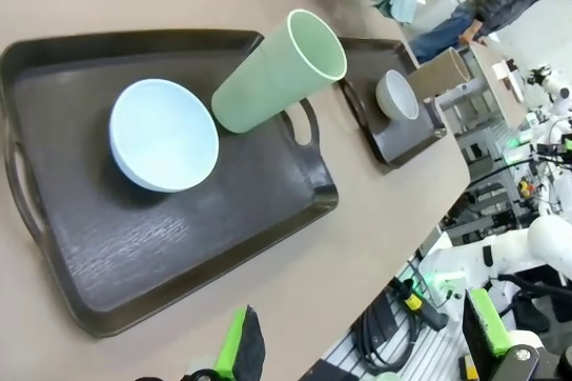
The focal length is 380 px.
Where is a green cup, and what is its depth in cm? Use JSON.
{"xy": [298, 61], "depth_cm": 39.3}
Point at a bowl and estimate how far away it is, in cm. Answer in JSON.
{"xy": [164, 141], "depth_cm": 36.7}
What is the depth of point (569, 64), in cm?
419.9
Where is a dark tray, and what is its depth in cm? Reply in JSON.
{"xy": [127, 248], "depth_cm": 32.6}
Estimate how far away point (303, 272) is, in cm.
54.2
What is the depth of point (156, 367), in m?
0.307
